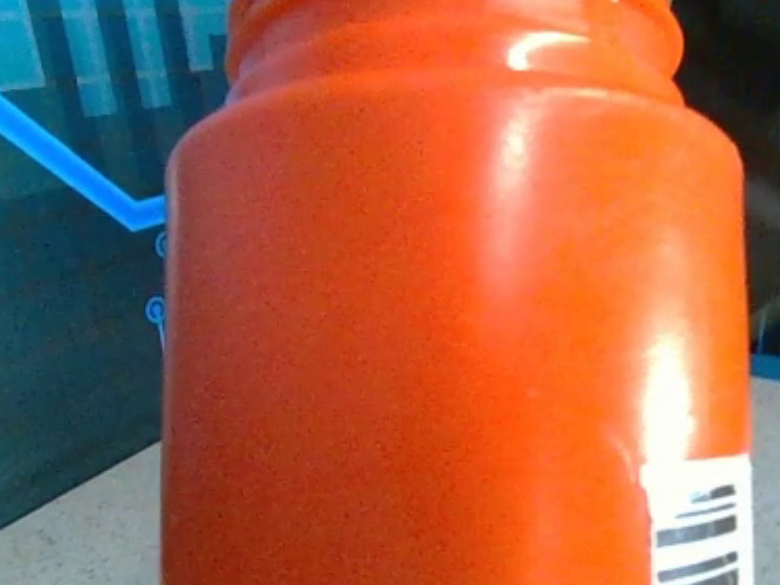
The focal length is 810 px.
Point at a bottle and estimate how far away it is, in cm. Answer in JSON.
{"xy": [425, 413], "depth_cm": 5.1}
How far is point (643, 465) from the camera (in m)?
0.054
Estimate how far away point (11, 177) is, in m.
0.434
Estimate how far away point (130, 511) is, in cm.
46.3
